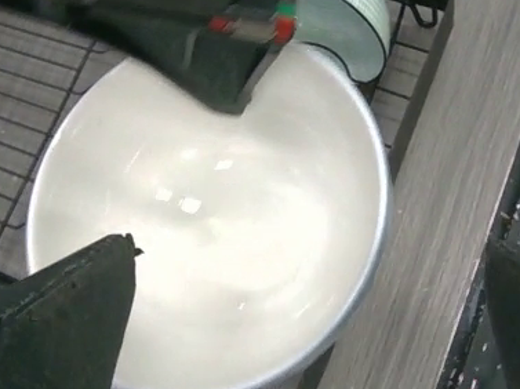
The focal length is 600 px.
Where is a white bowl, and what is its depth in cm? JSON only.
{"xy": [247, 193], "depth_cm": 22.8}
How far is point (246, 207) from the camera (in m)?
0.227
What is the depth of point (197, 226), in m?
0.228
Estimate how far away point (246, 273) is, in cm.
22.0
